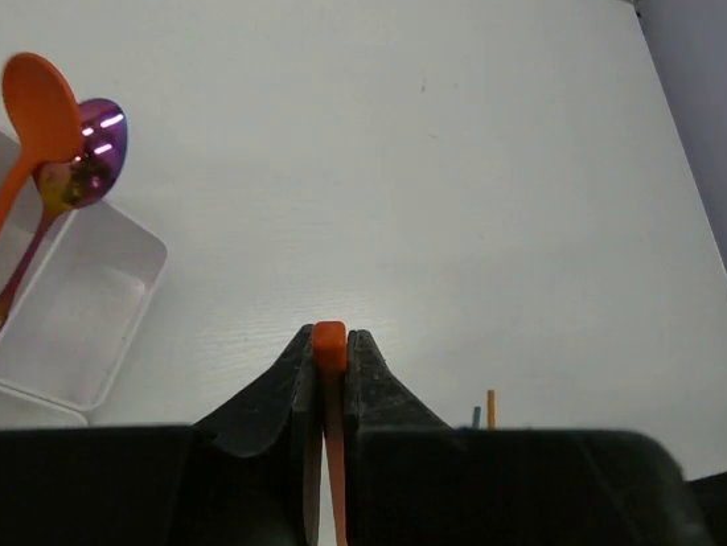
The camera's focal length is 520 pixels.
Compute the depth of pixel (415, 214) in camera coordinates. Reply in plain English.
Around 17.9 inches.
What is the distance between the camera and the shiny spoon at (87, 155)? Reply in plain English.
The depth is 8.8 inches.
Now find how far the shiny spoon at (87, 155) is from the orange spoon at (36, 103). Reply in plain English.
Around 1.1 inches, point to point.
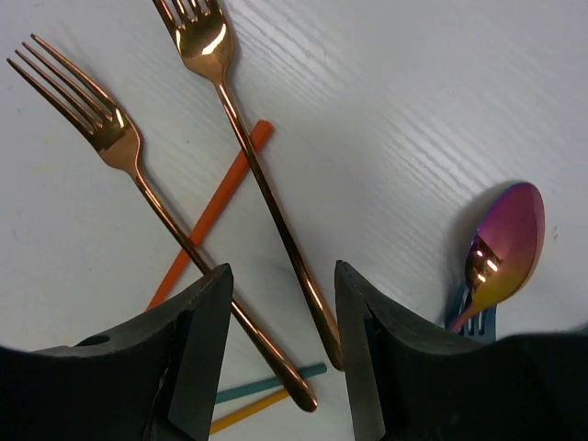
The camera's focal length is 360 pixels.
Compute the depth of pixel (454, 87) in camera coordinates. Reply in plain English.
Around 5.9 inches.
What is the distance between the camera and the orange stick at (212, 212)? Reply in plain English.
The depth is 6.8 inches.
Now find how far the shiny copper-purple spoon at (505, 248) is from the orange stick at (212, 212). Reply in plain English.
Around 5.1 inches, point to point.
